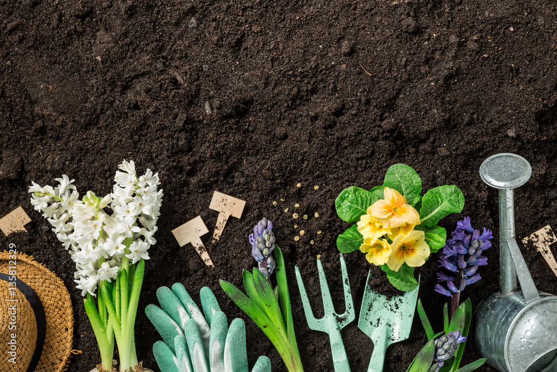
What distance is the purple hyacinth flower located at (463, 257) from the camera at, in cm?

61.7

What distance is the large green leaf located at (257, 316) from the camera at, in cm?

62.9

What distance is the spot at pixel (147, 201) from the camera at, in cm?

60.9

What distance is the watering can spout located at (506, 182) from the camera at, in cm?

59.3

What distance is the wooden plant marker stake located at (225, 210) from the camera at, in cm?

66.8

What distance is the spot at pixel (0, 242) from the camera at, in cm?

67.5

